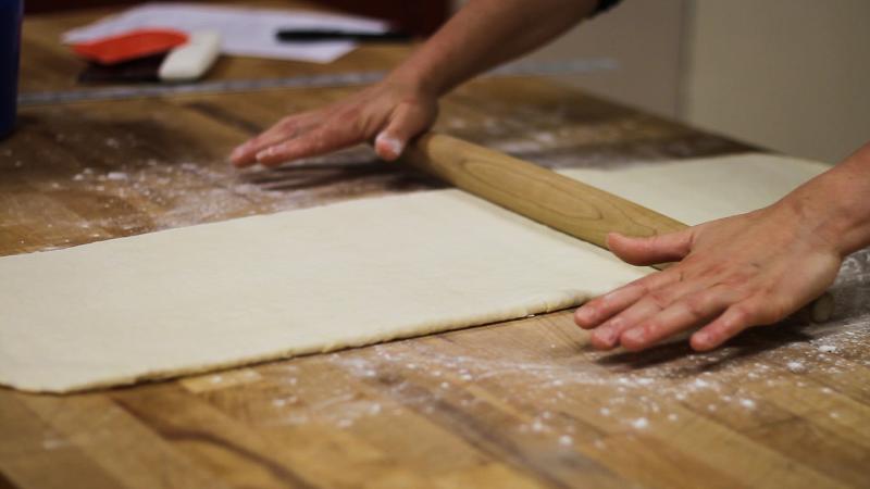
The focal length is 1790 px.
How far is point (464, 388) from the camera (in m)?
1.177
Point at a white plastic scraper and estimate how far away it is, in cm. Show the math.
Position in the image: (191, 58)
Edge pixels: (161, 79), (220, 35)
Size in pixels = √((220 − 161)² + (79 − 35)²) = 74 px
Physical size ≈ 7.4 cm
Distance from the camera = focal length × physical size / size in pixels = 1790 × 7.4 / 74 = 179.0 cm
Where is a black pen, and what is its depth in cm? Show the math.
Position in the image: (339, 36)
Edge pixels: (276, 35), (410, 37)
Size in pixels = √((410 − 276)² + (37 − 35)²) = 134 px
Physical size ≈ 14.6 cm
Distance from the camera = focal length × physical size / size in pixels = 1790 × 14.6 / 134 = 195.0 cm
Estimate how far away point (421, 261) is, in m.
1.328
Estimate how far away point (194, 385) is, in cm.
117.6
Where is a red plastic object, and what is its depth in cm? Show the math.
Position in the image: (131, 46)
Edge pixels: (76, 53), (186, 37)
Size in pixels = √((186 − 76)² + (53 − 37)²) = 111 px
Physical size ≈ 11.4 cm
Distance from the camera = focal length × physical size / size in pixels = 1790 × 11.4 / 111 = 183.8 cm
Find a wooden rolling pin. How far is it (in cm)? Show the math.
Position in the image: (549, 198)
Edge pixels: (409, 146), (830, 302)
Size in pixels = √((830 − 409)² + (302 − 146)²) = 449 px
Physical size ≈ 35.5 cm
Distance from the camera = focal length × physical size / size in pixels = 1790 × 35.5 / 449 = 141.5 cm
